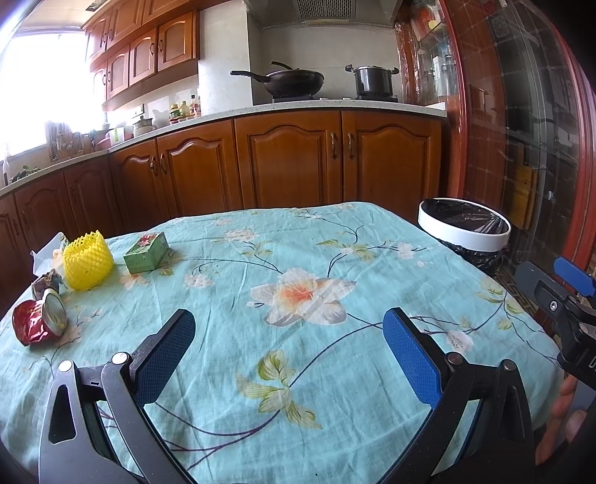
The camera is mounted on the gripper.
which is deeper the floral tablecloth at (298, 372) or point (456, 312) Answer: Point (456, 312)
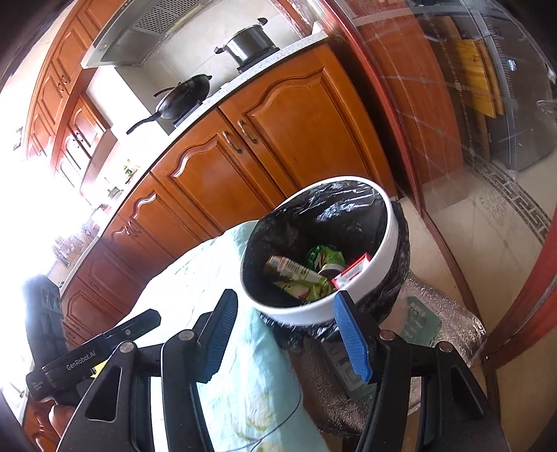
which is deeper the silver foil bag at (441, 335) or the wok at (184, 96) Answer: The wok
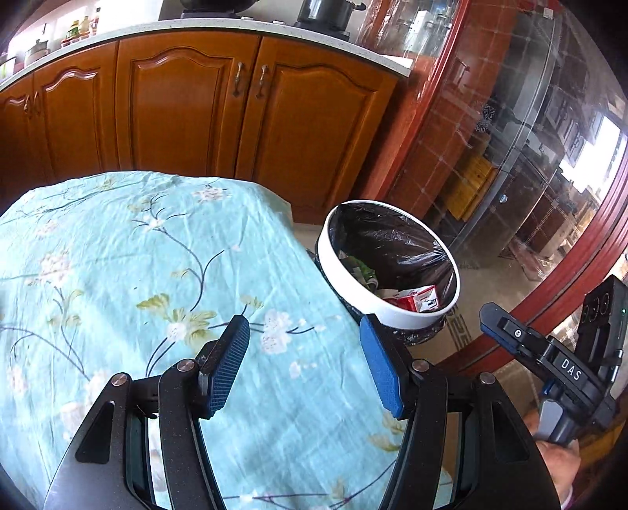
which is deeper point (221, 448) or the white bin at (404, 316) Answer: The white bin at (404, 316)
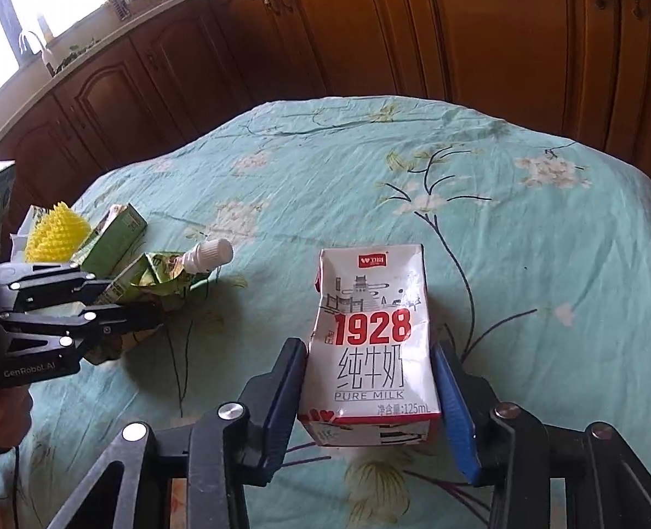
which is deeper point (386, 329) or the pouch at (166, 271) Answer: The pouch at (166, 271)
